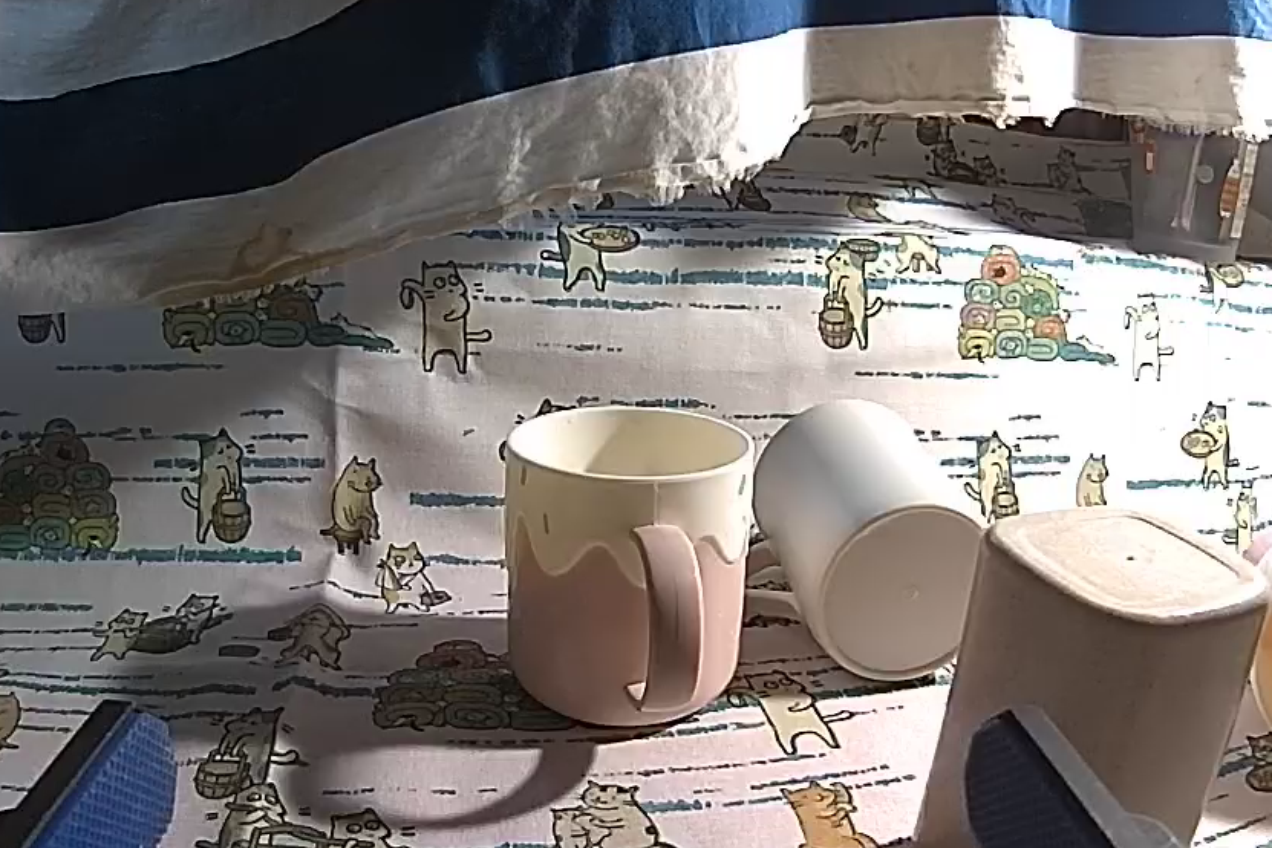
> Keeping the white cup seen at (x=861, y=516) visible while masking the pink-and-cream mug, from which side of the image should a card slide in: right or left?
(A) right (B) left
(B)
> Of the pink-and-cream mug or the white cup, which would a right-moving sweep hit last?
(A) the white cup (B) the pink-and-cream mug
(A)
